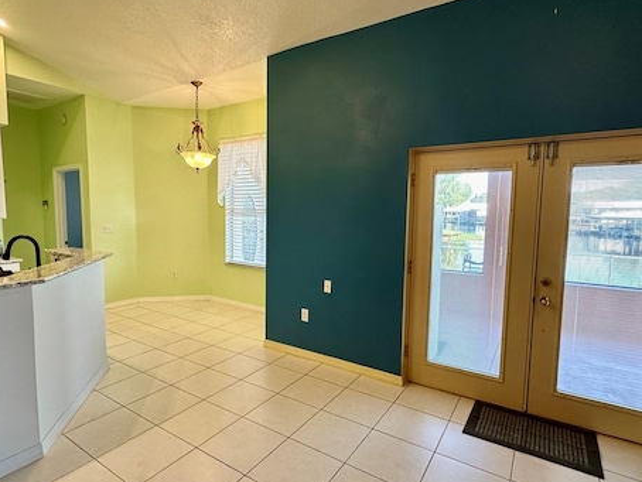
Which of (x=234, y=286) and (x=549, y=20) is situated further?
(x=234, y=286)

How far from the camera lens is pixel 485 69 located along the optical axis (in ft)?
9.09

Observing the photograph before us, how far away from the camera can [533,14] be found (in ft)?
8.53

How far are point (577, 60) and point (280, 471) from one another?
323cm

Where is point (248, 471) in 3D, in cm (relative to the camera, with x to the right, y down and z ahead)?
(-44, 137, 212)

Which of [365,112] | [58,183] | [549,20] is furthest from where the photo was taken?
[58,183]

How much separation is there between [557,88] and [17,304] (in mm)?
3693

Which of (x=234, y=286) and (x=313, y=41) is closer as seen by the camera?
(x=313, y=41)

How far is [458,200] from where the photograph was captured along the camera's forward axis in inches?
120

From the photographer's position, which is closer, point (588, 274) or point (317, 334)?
point (588, 274)

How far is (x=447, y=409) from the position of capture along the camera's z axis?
291cm

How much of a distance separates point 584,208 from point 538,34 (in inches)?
49.0

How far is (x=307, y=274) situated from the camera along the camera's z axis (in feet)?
12.2

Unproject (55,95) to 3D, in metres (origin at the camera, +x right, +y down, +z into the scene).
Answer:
(-3.65, -1.99, 4.77)

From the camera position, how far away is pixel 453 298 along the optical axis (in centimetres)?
311

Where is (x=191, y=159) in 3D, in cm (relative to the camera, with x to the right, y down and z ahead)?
(-160, -100, 435)

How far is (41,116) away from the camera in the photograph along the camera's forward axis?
5.52 m

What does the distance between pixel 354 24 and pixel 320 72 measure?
19.8 inches

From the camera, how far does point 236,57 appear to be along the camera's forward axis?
3762 mm

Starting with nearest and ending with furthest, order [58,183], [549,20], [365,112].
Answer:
[549,20] → [365,112] → [58,183]

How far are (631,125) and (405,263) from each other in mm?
1720

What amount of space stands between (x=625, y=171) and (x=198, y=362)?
3.83 meters

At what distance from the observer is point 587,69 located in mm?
2461
